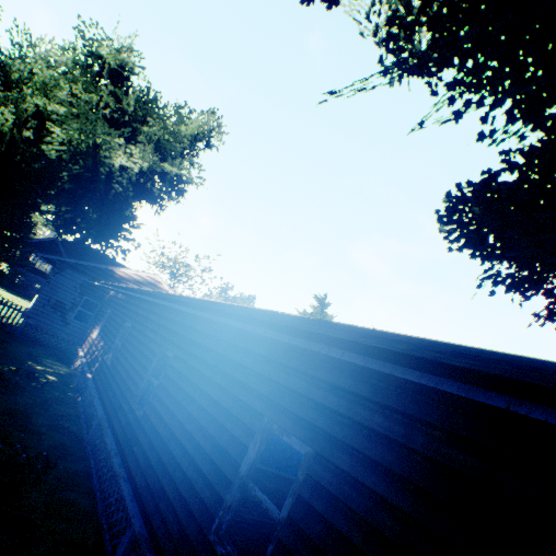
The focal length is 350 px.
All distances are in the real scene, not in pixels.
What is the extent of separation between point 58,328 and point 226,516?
19.1 meters

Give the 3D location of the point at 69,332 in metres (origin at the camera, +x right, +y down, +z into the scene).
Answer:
(-12.12, 3.21, 19.31)

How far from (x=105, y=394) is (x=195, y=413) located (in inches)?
236

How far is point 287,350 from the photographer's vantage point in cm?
493

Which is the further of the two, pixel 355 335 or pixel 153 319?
pixel 153 319

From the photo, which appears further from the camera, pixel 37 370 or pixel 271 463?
pixel 37 370

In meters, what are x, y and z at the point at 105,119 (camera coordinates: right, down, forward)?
(-17.29, -15.67, 34.84)

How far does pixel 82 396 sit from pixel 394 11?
50.9 feet

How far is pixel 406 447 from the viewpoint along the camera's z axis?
3.05 metres

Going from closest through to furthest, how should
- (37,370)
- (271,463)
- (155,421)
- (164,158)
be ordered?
(155,421), (271,463), (37,370), (164,158)

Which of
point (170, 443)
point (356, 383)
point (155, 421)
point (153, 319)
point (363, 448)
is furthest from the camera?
point (153, 319)

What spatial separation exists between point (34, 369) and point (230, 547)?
13.9m

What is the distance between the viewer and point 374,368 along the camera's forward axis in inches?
87.0

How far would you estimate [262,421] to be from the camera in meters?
4.51

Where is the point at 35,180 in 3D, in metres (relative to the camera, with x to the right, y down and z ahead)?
(-10.19, -4.06, 14.23)

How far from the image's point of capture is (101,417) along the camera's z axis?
9115 mm

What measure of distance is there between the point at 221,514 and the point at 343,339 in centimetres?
330

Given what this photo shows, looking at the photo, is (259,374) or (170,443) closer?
(259,374)

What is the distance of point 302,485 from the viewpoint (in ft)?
11.7

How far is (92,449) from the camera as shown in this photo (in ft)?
29.5

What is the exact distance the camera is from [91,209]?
1408 inches

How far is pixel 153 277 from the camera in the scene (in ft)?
72.2

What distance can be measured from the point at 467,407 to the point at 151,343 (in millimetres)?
8438
